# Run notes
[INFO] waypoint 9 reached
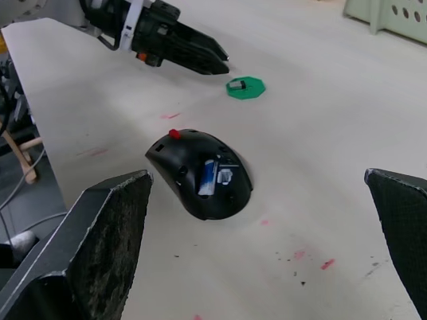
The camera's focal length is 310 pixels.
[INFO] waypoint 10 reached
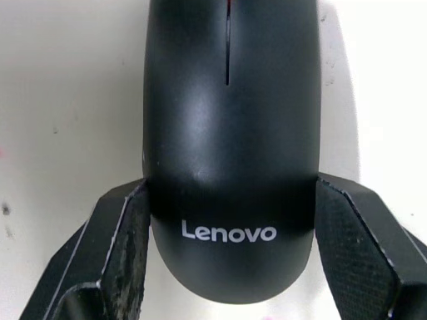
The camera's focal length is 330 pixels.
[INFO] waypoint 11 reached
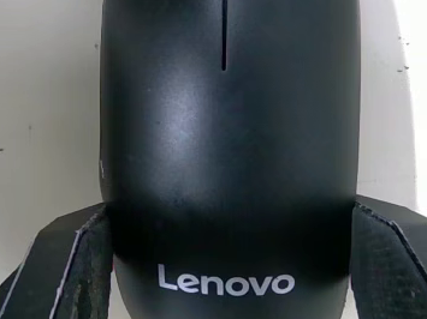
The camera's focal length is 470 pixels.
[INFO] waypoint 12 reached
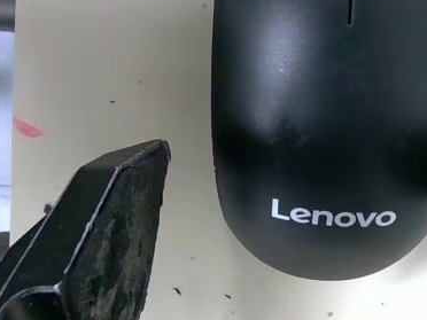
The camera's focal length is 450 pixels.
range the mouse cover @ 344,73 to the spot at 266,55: 1.7 cm
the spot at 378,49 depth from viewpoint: 8.5 cm
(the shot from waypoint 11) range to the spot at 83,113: 13.1 cm
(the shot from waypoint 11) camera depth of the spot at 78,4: 13.0 cm
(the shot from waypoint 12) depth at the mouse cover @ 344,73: 8.6 cm
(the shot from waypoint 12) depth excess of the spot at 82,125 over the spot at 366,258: 4.5 cm
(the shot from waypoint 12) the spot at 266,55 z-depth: 9.1 cm
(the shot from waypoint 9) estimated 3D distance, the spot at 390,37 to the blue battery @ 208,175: 39.6 cm
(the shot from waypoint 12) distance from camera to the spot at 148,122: 13.6 cm
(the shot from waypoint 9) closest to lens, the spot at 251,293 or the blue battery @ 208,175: the spot at 251,293
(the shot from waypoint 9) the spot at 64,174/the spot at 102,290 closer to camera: the spot at 102,290
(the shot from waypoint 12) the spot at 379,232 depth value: 9.2 cm
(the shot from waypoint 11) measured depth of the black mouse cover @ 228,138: 8.5 cm
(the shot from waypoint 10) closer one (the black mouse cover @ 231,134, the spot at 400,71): the black mouse cover @ 231,134
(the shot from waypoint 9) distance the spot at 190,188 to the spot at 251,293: 9.1 cm
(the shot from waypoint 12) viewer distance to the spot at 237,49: 9.6 cm
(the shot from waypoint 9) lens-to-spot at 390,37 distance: 45.3 cm
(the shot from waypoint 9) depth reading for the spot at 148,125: 34.6 cm
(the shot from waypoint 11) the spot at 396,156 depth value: 12.8 cm
